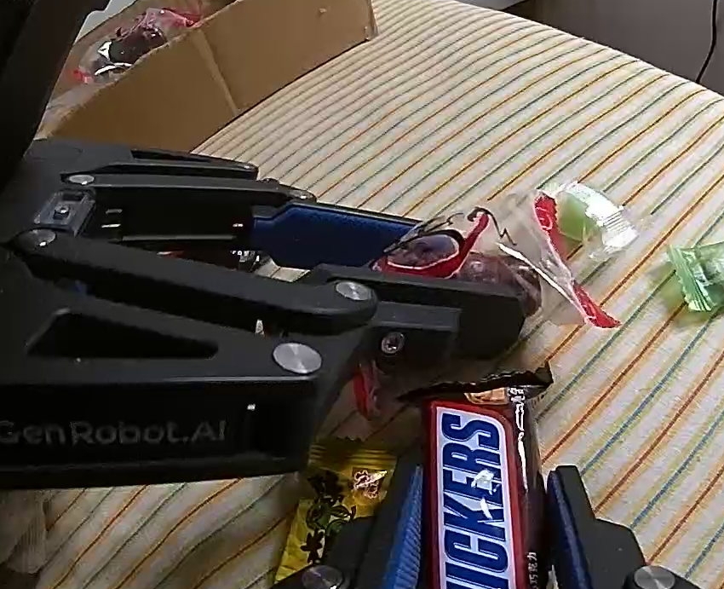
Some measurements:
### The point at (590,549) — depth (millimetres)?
75 mm

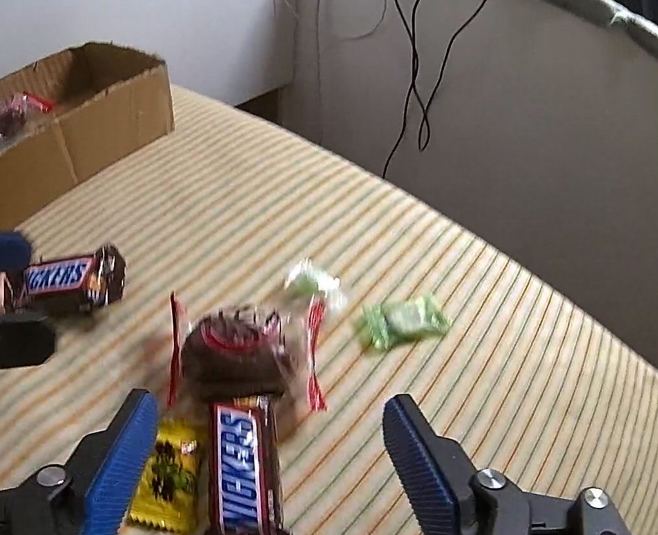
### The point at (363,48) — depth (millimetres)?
549 mm

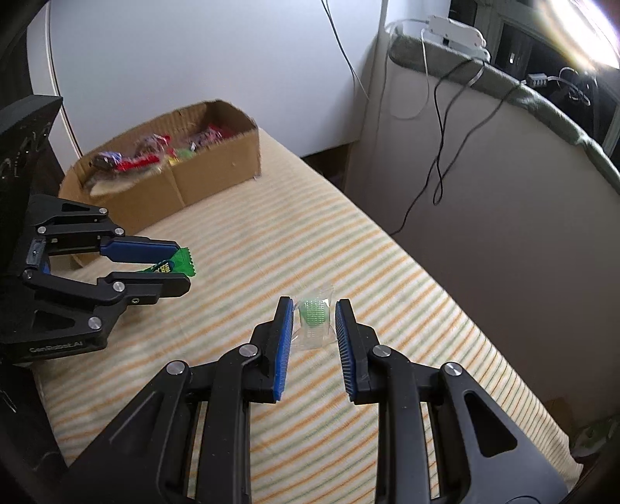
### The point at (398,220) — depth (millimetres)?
606 mm

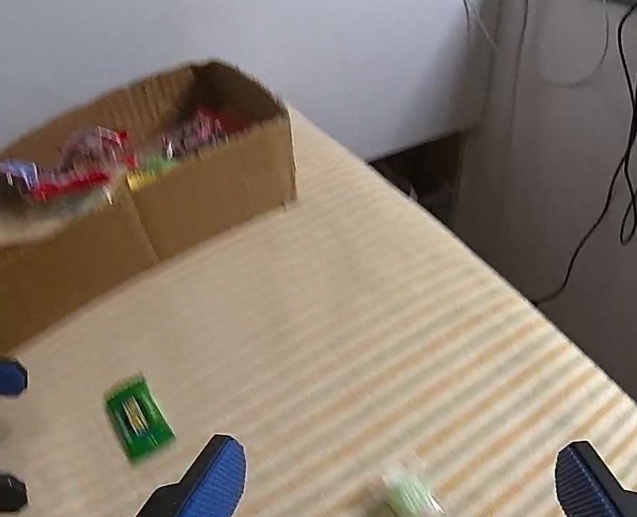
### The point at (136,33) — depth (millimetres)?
333 mm

